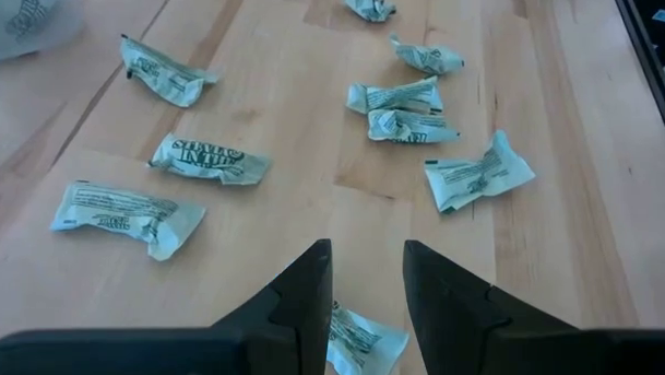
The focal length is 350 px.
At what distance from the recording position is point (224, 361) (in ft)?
0.116

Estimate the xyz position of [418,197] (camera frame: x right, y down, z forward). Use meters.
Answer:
(0.046, 0.005, 0.189)

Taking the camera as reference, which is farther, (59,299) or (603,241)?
(603,241)

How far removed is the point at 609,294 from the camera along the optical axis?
0.178 meters

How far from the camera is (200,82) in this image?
7.60 inches

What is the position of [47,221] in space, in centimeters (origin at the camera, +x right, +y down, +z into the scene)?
(-12.3, 1.5, 15.3)

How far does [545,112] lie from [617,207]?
0.247 feet

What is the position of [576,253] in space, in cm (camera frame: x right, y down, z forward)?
(13.2, 3.5, 18.7)

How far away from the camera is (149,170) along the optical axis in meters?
0.172

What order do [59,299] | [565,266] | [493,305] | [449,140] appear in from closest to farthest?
[493,305], [59,299], [565,266], [449,140]

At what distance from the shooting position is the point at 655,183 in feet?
0.733

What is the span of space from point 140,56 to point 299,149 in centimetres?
9.7

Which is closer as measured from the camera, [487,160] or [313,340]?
[313,340]

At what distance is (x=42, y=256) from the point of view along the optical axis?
14.6 cm

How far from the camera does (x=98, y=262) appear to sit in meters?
0.148

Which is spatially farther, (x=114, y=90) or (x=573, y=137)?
(x=573, y=137)

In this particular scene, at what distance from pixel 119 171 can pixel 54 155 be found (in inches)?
1.23

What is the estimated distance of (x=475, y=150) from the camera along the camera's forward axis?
0.213 meters

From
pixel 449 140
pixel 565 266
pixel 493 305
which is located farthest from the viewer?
pixel 449 140

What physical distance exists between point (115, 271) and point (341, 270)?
0.315ft

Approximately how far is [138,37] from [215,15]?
0.165 feet

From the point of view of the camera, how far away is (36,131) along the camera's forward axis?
0.173 m

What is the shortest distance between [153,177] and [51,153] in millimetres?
49
